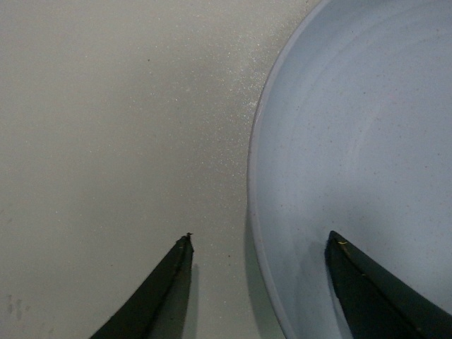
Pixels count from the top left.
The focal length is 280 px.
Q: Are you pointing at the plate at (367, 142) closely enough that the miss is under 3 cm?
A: no
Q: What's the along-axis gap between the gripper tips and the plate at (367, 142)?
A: Roughly 3.1 cm ahead of the tips.
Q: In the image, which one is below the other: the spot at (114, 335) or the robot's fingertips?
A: The spot at (114, 335) appears below the robot's fingertips in the image.
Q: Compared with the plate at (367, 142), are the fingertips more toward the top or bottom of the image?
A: The fingertips are closer to the bottom edge than the plate at (367, 142).
